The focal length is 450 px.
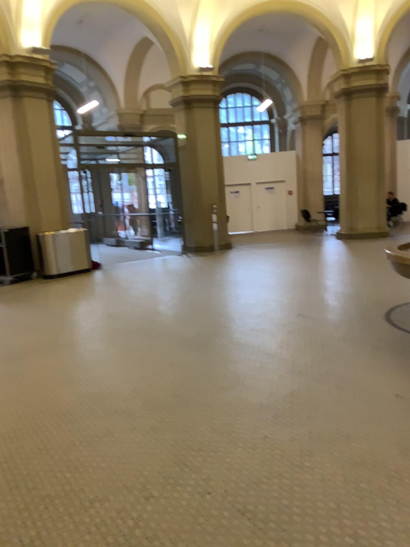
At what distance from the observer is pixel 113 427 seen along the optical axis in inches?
121

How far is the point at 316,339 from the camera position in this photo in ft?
14.9

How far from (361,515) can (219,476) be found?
74 cm

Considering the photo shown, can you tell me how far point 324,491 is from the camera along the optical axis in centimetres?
229

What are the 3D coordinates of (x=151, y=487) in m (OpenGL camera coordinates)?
(-0.29, -1.15, -2.41)

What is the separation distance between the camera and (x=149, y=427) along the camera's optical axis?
3039 millimetres

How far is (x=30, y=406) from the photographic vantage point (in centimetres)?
349

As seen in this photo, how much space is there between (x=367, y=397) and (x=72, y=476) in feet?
6.72

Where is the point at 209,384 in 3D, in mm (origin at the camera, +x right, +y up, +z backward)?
(28, -919, -3688)

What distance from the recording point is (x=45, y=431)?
3.08 metres

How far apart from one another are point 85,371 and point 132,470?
67.6 inches

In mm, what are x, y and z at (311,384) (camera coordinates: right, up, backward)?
(828, -880, -3531)

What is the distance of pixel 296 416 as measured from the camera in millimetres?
3051

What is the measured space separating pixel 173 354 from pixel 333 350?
5.02ft

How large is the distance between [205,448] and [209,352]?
1734 millimetres

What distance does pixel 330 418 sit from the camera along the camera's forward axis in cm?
299

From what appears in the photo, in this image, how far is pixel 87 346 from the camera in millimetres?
4852
